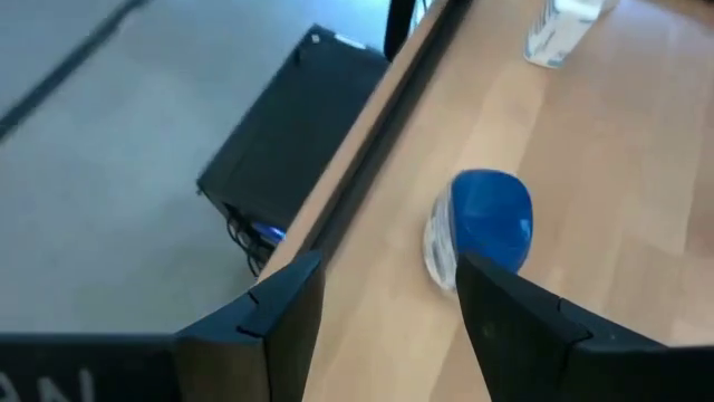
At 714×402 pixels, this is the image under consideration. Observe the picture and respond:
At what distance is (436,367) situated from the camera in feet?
0.817

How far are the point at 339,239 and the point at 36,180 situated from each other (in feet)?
4.365

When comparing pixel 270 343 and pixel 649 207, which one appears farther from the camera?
pixel 649 207

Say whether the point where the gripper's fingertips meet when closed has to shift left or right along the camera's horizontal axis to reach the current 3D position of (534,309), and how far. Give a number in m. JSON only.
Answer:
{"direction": "right", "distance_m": 0.023}

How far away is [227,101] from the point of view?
1.297 metres

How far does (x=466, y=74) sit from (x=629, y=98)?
0.163 metres

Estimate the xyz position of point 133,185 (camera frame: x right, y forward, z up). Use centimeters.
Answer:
(-72.5, 114.5, 5.6)

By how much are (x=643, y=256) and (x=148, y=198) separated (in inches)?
48.52

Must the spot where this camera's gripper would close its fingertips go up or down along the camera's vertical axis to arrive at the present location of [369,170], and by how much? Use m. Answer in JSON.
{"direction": "up", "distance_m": 0.047}

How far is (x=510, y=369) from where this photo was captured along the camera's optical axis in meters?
0.075

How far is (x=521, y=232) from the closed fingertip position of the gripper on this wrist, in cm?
12.1

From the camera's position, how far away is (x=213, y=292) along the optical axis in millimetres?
1030

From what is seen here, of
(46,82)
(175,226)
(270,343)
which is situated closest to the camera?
(270,343)

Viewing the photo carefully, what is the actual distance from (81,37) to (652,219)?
1824 mm

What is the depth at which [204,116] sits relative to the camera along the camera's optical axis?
1265 mm

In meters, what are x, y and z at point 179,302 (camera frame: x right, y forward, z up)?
(-0.512, 1.013, -0.278)

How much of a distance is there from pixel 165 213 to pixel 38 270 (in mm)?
369

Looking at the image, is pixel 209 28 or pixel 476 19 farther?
pixel 209 28

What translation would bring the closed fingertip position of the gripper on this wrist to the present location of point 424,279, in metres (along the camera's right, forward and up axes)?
(0.039, 0.164, -0.039)

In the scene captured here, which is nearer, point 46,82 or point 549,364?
point 549,364

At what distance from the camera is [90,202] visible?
111.4cm

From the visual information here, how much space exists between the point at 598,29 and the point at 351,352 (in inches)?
16.64

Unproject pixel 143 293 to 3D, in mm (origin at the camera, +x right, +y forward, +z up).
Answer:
(-616, 1017, -255)

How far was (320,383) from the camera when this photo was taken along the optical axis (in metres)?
0.242

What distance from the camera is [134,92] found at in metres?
1.288

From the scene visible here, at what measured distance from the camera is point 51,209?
1099mm

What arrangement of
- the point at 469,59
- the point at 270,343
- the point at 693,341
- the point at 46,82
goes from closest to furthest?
the point at 270,343, the point at 693,341, the point at 469,59, the point at 46,82
